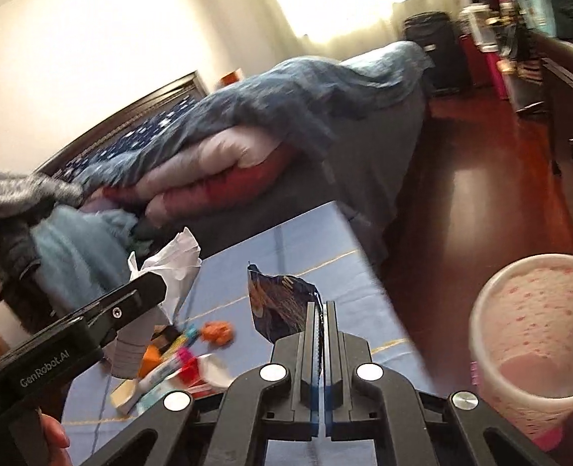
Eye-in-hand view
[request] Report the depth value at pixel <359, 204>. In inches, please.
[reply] 31.8 inches
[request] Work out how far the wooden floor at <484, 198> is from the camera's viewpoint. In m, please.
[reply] 1.081 meters
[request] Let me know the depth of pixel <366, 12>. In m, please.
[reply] 2.278 meters
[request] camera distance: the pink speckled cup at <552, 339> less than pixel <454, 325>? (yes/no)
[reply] Yes
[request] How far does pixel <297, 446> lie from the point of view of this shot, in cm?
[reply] 21.8 centimeters
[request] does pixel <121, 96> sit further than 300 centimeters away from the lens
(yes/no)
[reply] No
